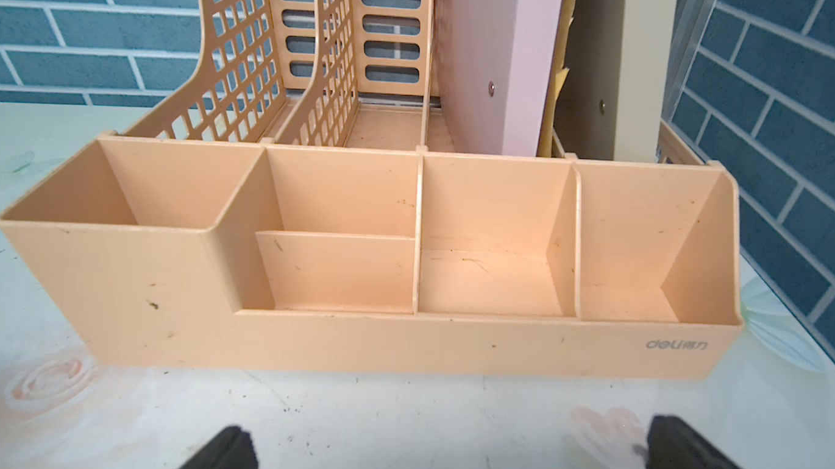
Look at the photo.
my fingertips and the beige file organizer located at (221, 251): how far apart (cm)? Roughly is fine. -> 13
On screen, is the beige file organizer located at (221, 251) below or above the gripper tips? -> above
